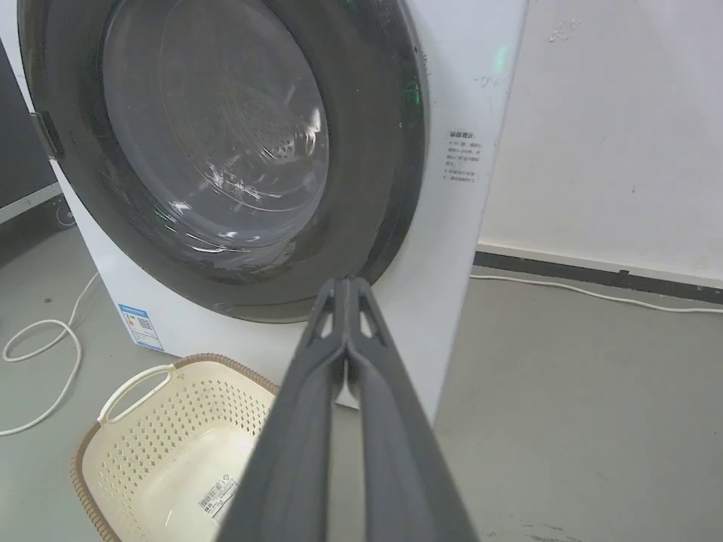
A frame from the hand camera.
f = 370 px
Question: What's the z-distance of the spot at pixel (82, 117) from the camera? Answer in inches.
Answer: About 16.6in.

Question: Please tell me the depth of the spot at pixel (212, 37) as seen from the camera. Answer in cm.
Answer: About 36.6cm.

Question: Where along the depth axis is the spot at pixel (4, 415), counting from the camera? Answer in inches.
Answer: About 24.3in.

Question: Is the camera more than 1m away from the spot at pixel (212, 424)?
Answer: No.

